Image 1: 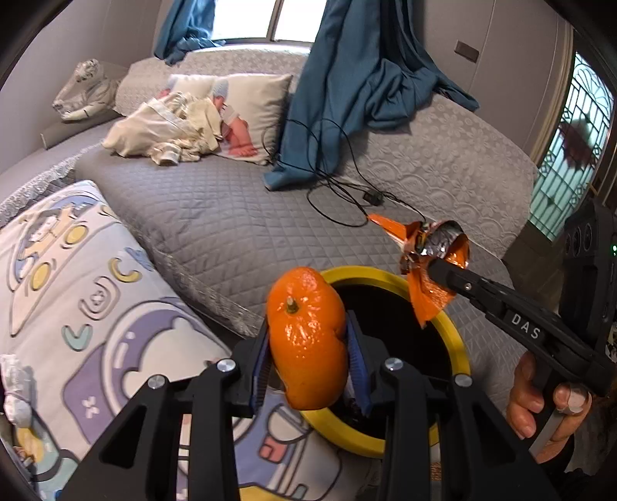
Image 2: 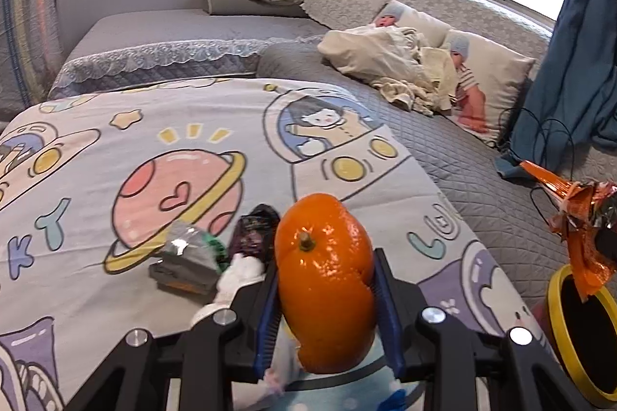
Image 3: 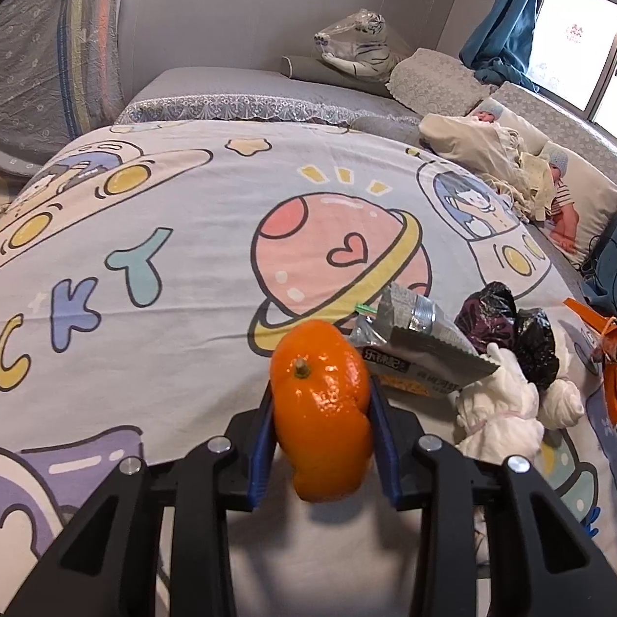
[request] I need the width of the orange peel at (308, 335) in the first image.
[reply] Maybe 0.033 meters.
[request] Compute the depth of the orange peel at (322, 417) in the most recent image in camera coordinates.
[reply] 0.089 meters.
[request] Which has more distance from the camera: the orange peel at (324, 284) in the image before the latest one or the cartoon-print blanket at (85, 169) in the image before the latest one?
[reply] The cartoon-print blanket.
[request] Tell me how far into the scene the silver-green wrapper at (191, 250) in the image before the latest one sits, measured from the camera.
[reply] Estimated at 0.206 meters.
